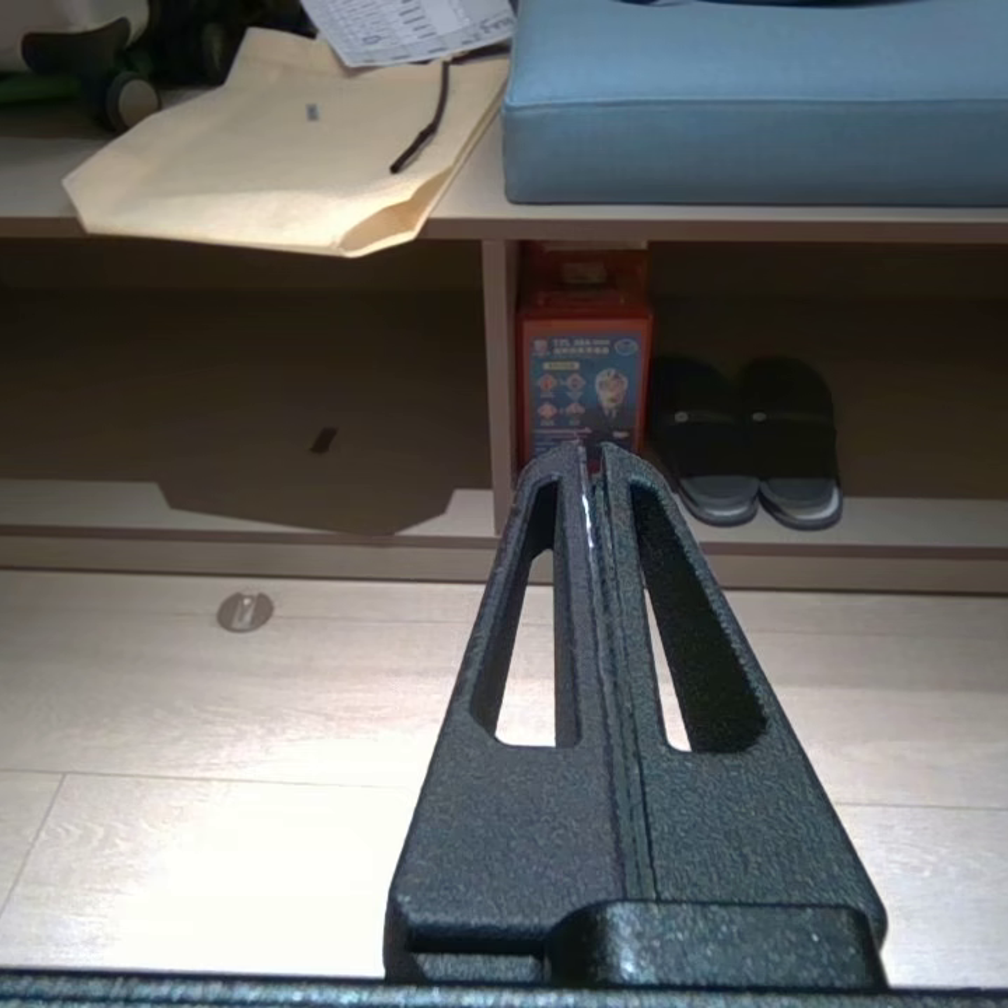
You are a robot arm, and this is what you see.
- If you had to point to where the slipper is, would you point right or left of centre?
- Right.
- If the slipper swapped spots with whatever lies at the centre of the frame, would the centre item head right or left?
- Right.
